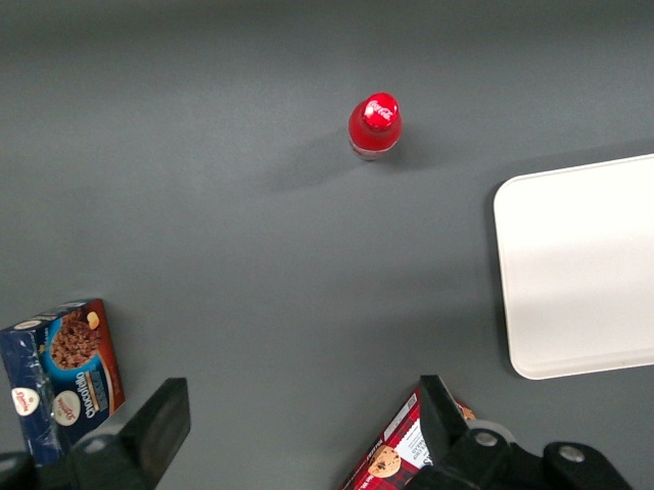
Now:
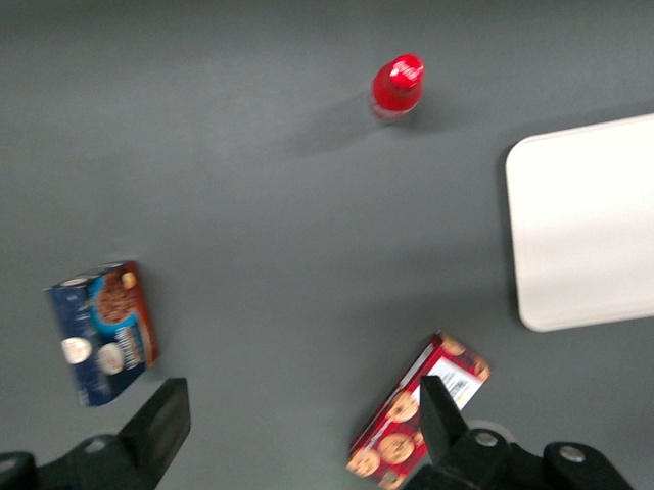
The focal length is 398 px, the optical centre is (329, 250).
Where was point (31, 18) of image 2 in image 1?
out of view
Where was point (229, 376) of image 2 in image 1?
hidden
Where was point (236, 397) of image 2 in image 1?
hidden
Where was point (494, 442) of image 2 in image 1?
on the gripper
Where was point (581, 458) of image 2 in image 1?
on the gripper
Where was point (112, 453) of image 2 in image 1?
on the gripper
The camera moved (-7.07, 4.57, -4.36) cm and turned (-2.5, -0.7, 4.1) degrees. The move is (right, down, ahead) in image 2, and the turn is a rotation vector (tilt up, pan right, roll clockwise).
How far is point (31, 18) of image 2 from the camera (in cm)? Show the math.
In image 1: out of view, so can't triangulate
Estimated depth ≈ 48.6 cm
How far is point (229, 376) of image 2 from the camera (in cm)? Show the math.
In image 1: hidden, so can't triangulate
Estimated depth ≈ 57.9 cm
